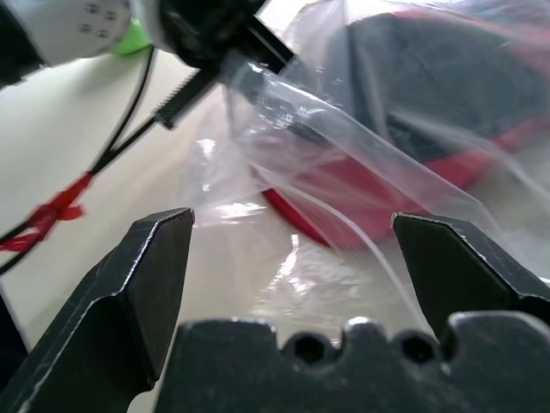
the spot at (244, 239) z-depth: 213 mm
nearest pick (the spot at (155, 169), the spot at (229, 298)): The spot at (229, 298)
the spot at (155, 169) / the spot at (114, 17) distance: 107 mm
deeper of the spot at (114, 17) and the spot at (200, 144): The spot at (200, 144)
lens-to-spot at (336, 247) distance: 187 mm
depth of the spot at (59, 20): 176 mm
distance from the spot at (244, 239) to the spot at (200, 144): 92 mm
